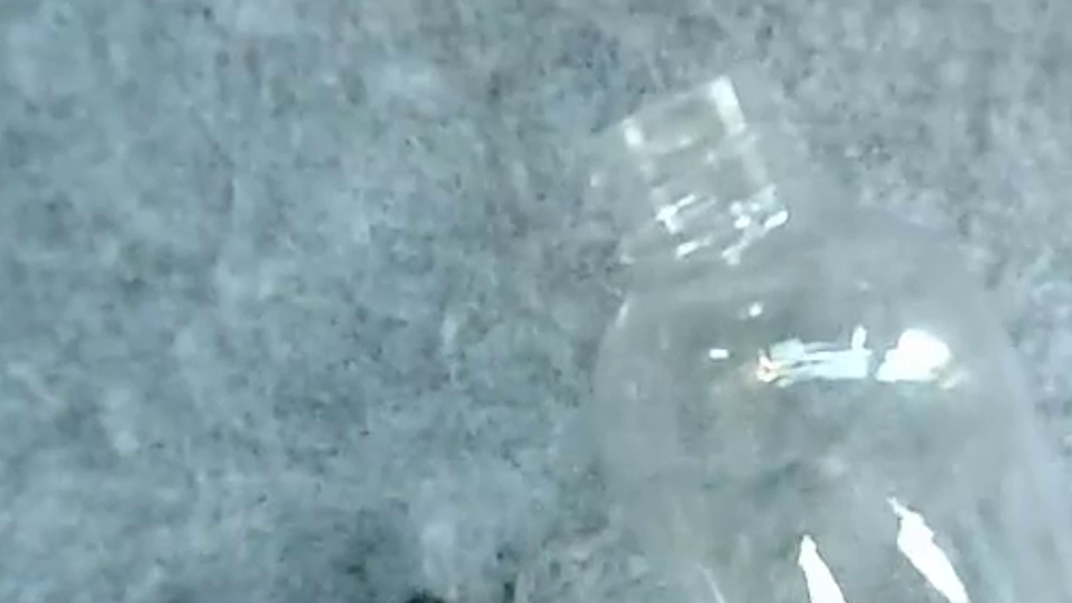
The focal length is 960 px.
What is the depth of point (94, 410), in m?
0.105
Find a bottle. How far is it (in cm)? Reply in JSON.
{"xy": [823, 446], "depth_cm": 11.8}
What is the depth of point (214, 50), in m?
0.101
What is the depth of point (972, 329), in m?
0.124
